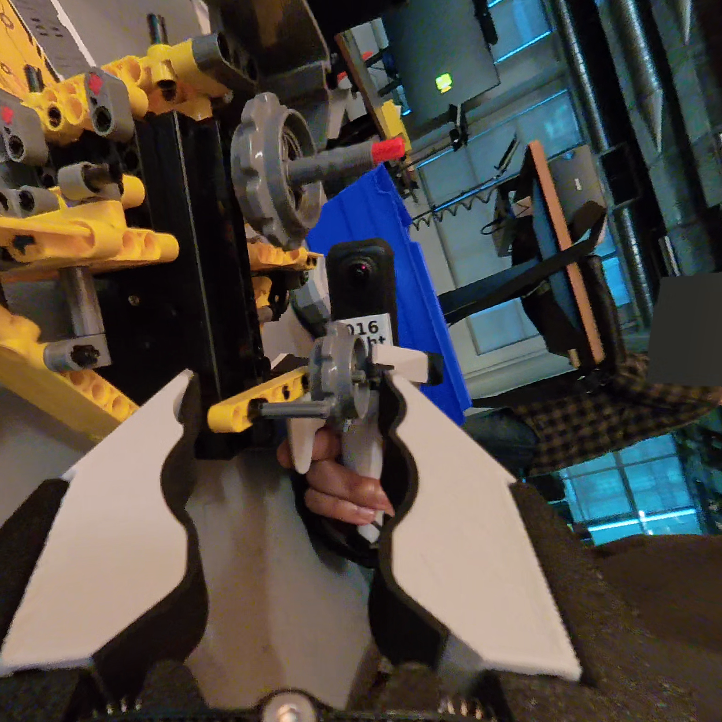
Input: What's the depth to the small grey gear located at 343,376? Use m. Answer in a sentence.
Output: As far as I can tell, the small grey gear located at 343,376 is 0.151 meters from the camera.
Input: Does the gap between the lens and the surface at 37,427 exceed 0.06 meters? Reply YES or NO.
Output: YES.
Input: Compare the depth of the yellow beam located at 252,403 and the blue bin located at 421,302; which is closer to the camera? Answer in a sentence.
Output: Of the two, the yellow beam located at 252,403 and the blue bin located at 421,302, the one nearest the camera is the yellow beam.
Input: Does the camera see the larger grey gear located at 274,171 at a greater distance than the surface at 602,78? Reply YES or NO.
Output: NO.
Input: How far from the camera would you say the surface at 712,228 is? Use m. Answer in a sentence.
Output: The distance from the camera to the surface at 712,228 comes out to 4.808 meters.
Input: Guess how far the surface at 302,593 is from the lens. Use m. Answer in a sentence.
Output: In camera coordinates, the surface at 302,593 has a depth of 0.265 meters.
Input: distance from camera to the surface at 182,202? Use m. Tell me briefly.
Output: The surface at 182,202 is at a depth of 0.134 meters.
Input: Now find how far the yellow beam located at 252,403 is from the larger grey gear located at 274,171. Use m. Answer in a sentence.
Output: In the real scene, the larger grey gear located at 274,171 and the yellow beam located at 252,403 are separated by 0.065 meters, point to point.
